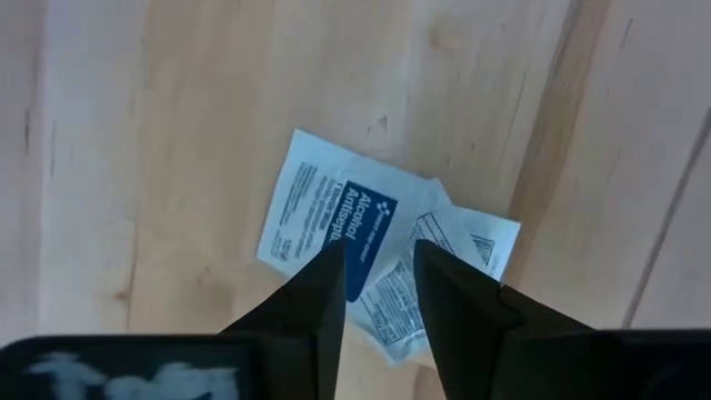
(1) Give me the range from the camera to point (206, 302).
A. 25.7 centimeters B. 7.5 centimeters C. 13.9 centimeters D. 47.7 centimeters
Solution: C. 13.9 centimeters
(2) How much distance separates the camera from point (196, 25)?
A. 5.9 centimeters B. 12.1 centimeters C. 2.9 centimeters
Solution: B. 12.1 centimeters
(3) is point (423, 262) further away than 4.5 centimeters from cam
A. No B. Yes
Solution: B. Yes
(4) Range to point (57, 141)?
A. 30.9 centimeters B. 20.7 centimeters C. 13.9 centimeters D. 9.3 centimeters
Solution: C. 13.9 centimeters
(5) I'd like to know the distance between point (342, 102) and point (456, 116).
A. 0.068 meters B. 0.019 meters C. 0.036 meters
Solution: C. 0.036 meters
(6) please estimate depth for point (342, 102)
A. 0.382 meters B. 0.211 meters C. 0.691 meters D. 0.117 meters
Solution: D. 0.117 meters
